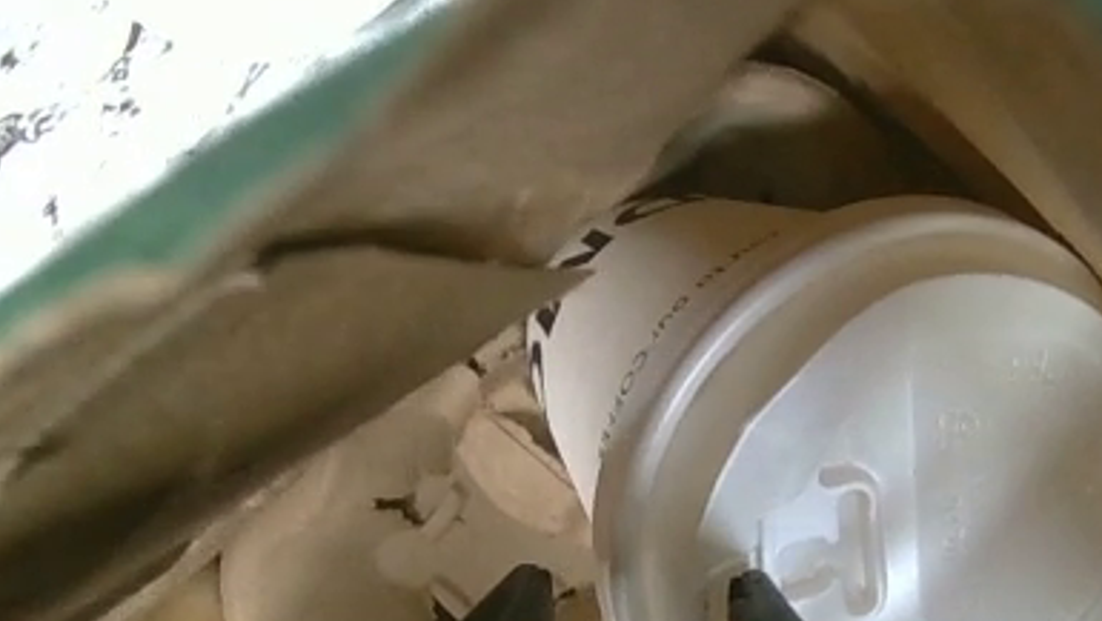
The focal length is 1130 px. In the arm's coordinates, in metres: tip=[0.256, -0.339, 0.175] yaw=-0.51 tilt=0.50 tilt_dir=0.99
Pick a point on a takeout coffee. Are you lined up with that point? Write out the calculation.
Takeout coffee: pixel (854, 465)
Going straight down, the gripper lands at: (640, 589)
Gap right in the image ≈ 0.029 m
Gap up in the image ≈ 0.015 m
Image right, in the arm's axes = (cos(yaw), sin(yaw)) = (cos(-0.51), sin(-0.51)) = (0.873, -0.488)
Image up, in the arm's axes = (-sin(yaw), cos(yaw)) = (0.488, 0.873)
Move = gap right × image right + gap up × image up = 0.029 × (0.873, -0.488) + 0.015 × (0.488, 0.873) = (0.033, -0.001) m
New position = tip + move = (0.256, -0.339) + (0.033, -0.001) = (0.289, -0.340) m
Length of the move = √(0.033² + (-0.001)²) = 0.033 m
Lined up (within 0.02 m)? 0.033 ≥ 0.02, so no
